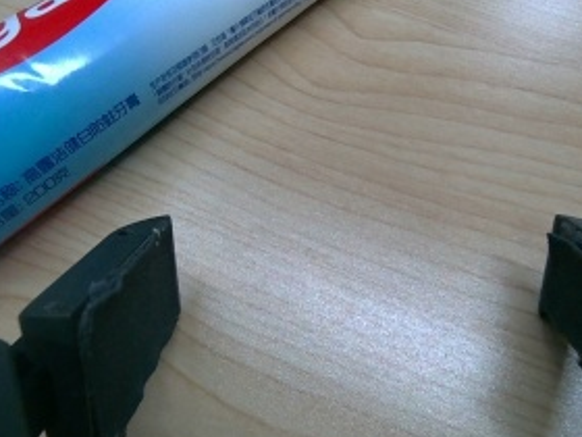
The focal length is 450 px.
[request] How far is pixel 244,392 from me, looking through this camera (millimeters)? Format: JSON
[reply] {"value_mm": 97}
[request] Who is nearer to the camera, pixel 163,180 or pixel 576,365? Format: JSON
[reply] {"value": "pixel 576,365"}
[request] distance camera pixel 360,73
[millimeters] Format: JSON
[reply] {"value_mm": 136}
